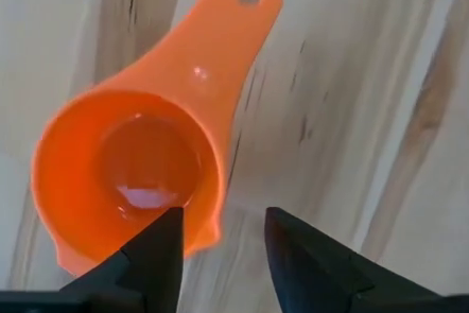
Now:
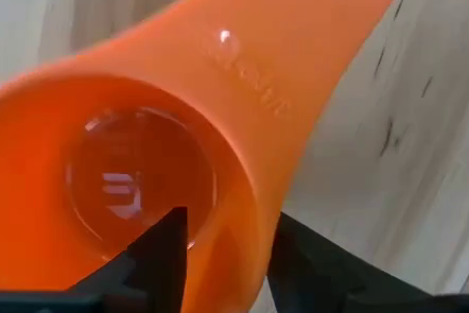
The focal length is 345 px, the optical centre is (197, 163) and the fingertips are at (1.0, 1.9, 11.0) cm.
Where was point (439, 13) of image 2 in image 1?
[328, 40]
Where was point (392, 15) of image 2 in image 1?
[298, 49]
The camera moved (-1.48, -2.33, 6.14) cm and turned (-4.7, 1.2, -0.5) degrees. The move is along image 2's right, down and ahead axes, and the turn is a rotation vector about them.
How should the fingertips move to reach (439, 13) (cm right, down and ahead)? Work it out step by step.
In image 1: (328, 40)
Lens distortion: small
With the camera's turn undone = (328, 40) rotated by (4.7, -1.2, 0.5) degrees = (325, 9)
Shift in x = 325 - 439 = -114 px
Pixels from centre = 325 - 197 = 128 px
Depth = (focal length * move right - pixels from centre * move ahead) / shift = (345 * (-1.48) - 128 * 6.14) / (-114) = (-510.6 - 785.92) / (-114) = -1296.52 / (-114) = 11.4 cm
Right of the camera ~ 8.1 cm
Down from the camera ~ -5.1 cm
From the fingertips = (right, down, depth) - fingertips = (8.1, -5.1, 11.4) - (1.0, 1.9, 11.0) = (7.1, -7.0, 0.4) cm
Between the fingers? no
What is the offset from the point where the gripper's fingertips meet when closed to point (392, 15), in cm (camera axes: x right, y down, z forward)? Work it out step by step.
In image 1: (298, 49)
Lens distortion: small
With the camera's turn undone = (298, 49) rotated by (4.7, -1.2, 0.5) degrees = (294, 18)
Shift in x = 294 - 392 = -98 px
Pixels from centre = 294 - 197 = 97 px
Depth = (focal length * move right - pixels from centre * move ahead) / shift = (345 * (-1.48) - 97 * 6.14) / (-98) = (-510.6 - 595.58) / (-98) = -1106.18 / (-98) = 11.3 cm
Right of the camera = (x - centre x) * depth / focal length = (392 - 197) * 11.3 / 345 = 6.4 cm
Down from the camera = (y - centre y) * depth / focal length = (15 - 163) * 11.3 / 345 = -4.8 cm
From the fingertips = (right, down, depth) - fingertips = (6.4, -4.8, 11.3) - (1.0, 1.9, 11.0) = (5.4, -6.7, 0.3) cm
Between the fingers? no
